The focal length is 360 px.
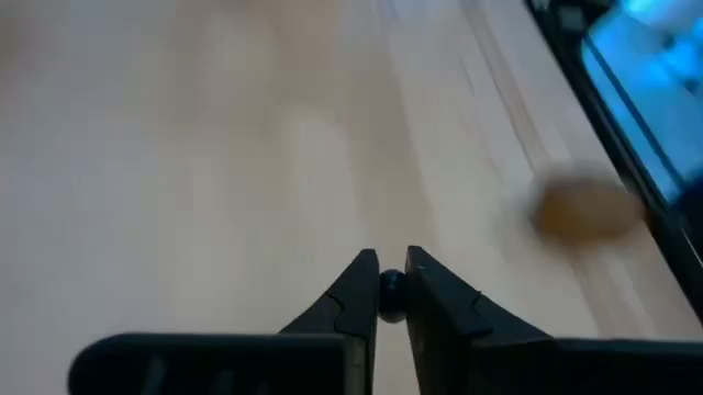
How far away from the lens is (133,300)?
15.8 centimetres

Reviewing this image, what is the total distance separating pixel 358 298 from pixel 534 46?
1.241 ft

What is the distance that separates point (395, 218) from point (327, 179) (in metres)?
0.05

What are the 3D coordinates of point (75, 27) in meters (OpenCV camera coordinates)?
(-0.176, -0.109, 0.221)

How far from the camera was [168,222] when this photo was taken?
0.588ft

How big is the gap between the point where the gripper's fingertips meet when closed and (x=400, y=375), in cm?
9.2

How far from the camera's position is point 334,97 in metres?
0.25

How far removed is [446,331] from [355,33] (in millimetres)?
275

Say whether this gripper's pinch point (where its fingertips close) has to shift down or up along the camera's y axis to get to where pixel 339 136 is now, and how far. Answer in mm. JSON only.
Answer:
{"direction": "up", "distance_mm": 61}

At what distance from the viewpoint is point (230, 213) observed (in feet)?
0.62

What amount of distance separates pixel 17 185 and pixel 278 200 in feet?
0.40

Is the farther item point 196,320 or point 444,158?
point 444,158

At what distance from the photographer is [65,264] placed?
0.519 feet

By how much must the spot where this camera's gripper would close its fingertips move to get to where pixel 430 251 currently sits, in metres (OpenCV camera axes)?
(0.035, 0.011, 0.101)

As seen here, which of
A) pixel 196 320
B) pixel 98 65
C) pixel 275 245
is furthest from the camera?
pixel 98 65

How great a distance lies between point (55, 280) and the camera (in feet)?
0.51

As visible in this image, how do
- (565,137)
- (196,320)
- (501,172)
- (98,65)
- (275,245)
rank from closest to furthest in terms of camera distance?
(196,320) < (275,245) < (98,65) < (501,172) < (565,137)

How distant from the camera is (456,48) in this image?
1.033 ft

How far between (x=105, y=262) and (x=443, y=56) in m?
0.28

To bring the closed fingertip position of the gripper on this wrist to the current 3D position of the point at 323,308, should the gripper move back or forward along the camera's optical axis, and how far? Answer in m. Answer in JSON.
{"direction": "back", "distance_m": 0.043}

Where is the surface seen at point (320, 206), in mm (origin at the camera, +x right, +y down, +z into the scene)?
(-20, 3, 205)

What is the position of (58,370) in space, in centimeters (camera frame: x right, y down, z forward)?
(-11.8, 6.8, 14.0)

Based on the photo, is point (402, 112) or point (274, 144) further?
point (402, 112)

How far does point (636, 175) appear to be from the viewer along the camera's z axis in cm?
29.1

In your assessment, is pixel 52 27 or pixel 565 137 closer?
pixel 52 27

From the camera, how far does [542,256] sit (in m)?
0.23

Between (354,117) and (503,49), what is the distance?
18.9cm
